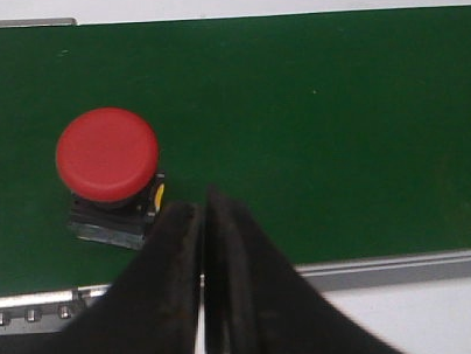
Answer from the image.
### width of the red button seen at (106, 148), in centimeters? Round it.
about 4cm

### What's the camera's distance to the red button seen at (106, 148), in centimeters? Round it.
about 23cm

